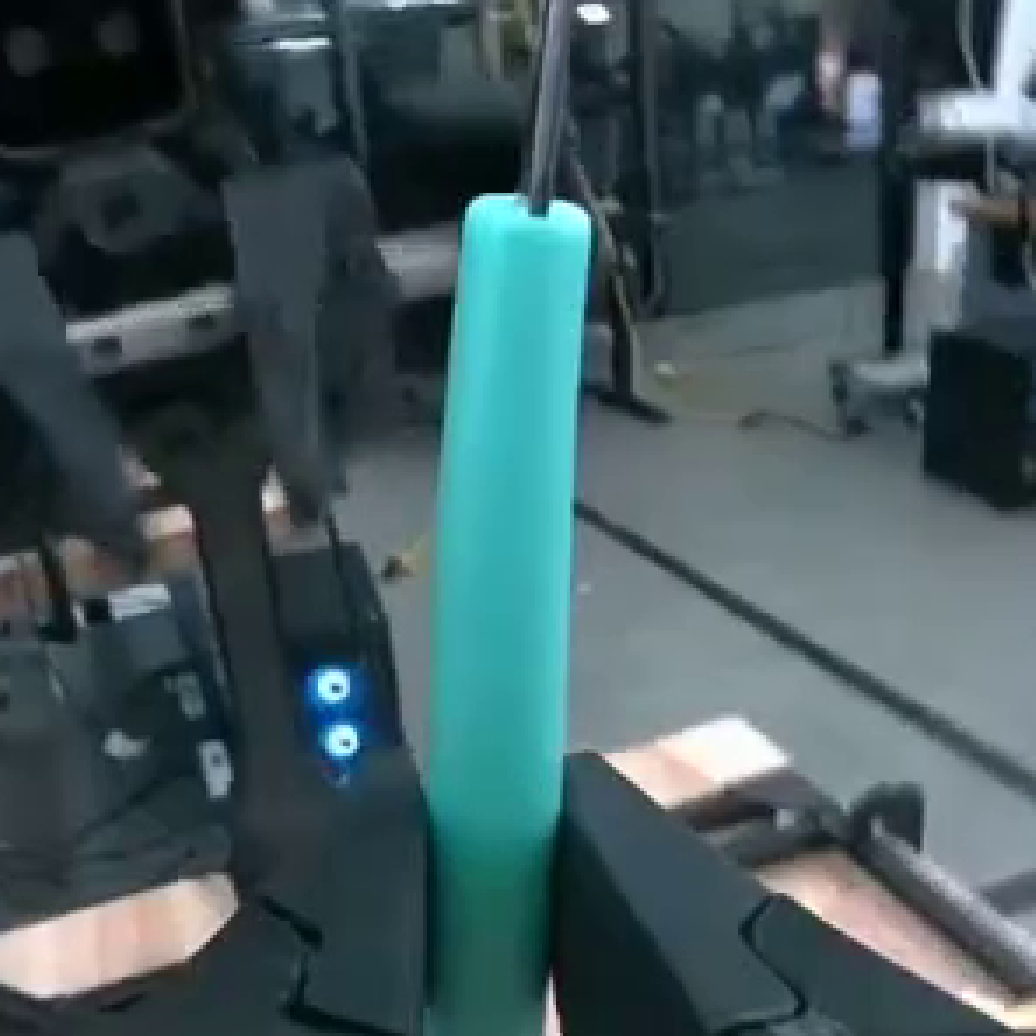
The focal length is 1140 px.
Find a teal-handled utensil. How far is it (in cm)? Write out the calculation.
Location: (505, 523)
Edges: (434, 623), (570, 630)
Apparent span = √((570 - 434)² + (630 - 623)²) = 136 px
Real span ≈ 1.1 cm
Depth = focal length × real span / apparent span = 1140 × 1.1 / 136 = 9.2 cm
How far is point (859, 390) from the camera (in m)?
4.40
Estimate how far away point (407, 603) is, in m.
3.42
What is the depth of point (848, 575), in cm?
315.0
